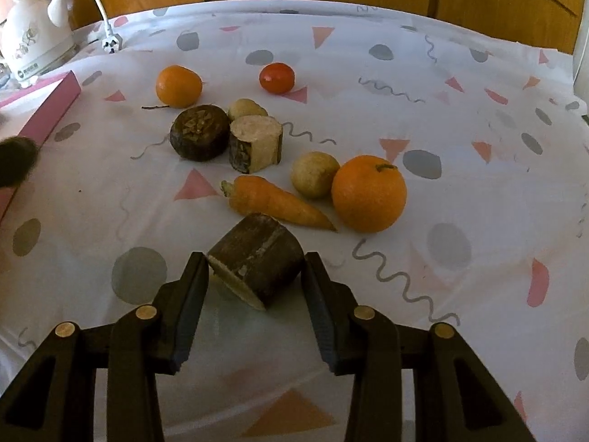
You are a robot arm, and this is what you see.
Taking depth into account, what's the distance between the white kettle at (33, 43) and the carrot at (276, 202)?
0.522 m
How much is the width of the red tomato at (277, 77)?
0.031 m
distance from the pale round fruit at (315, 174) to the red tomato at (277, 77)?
0.117 m
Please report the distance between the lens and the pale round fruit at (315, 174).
0.144 m
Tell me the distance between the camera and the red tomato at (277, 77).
0.222 m
